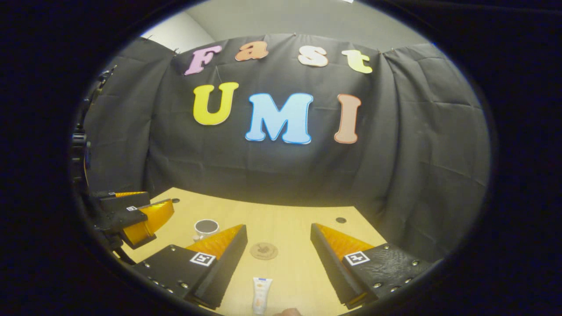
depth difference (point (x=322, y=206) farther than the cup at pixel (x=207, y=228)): 42.3 centimeters
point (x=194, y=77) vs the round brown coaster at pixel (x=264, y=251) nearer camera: the round brown coaster at pixel (x=264, y=251)
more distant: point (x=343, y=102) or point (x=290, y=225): point (x=343, y=102)
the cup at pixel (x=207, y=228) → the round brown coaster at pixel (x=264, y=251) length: 18.7 centimeters
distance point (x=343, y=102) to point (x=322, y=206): 66.2 centimeters
